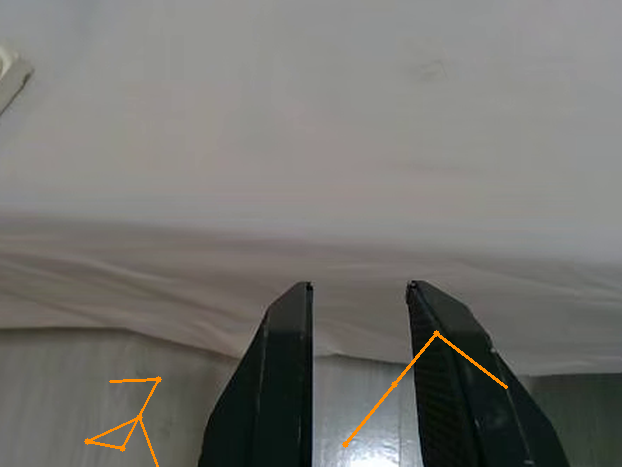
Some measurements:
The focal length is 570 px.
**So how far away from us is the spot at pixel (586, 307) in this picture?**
38.6 centimetres

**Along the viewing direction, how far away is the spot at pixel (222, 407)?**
7.7 centimetres

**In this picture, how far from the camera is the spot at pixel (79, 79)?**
38.9 centimetres

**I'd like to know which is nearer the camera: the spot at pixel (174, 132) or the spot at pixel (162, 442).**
the spot at pixel (174, 132)

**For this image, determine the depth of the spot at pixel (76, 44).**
39.8 centimetres

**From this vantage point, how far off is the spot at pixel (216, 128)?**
37.8 centimetres

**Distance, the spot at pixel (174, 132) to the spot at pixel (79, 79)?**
8.1 centimetres

